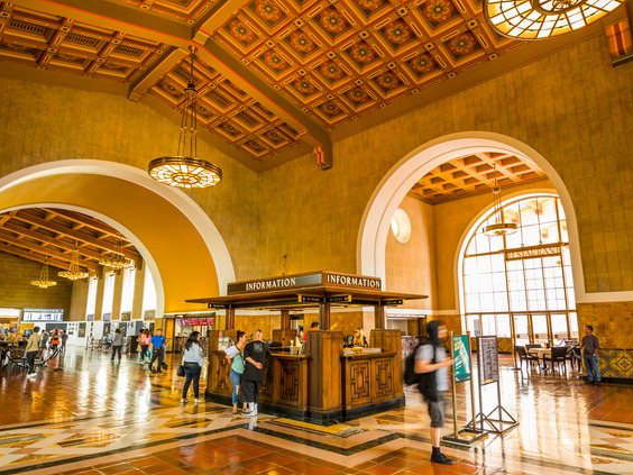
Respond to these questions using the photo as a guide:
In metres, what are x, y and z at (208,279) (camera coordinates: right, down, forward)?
(-3.93, 1.51, 15.66)

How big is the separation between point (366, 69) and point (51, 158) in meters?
8.73

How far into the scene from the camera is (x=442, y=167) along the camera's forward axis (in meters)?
15.2

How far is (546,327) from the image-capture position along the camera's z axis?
634 inches

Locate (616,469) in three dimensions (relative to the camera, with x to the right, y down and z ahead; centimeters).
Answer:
(268, 207, 365)

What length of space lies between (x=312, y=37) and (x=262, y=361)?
309 inches

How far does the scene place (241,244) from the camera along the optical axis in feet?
51.0

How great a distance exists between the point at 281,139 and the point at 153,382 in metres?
8.54

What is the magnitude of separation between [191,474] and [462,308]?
623 inches

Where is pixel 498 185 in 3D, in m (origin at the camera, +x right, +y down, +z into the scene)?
(7.39, -2.09, 16.73)

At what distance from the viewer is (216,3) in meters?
9.74

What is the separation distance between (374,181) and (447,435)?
28.5 ft

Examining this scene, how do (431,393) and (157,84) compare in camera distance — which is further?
(157,84)

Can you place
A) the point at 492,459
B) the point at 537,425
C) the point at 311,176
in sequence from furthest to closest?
the point at 311,176 > the point at 537,425 > the point at 492,459

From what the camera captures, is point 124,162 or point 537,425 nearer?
point 537,425

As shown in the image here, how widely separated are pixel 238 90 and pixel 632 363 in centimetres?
1178

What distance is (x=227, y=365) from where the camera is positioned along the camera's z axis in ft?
24.6

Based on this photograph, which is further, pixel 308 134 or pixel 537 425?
pixel 308 134

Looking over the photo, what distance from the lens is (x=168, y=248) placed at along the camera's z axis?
16.4 m

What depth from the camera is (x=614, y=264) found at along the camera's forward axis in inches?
319

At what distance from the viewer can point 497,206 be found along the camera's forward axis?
17.1 m

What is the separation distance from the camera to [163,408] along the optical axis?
7076 millimetres

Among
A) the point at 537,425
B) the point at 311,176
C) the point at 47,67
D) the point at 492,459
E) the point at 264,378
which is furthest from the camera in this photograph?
the point at 311,176
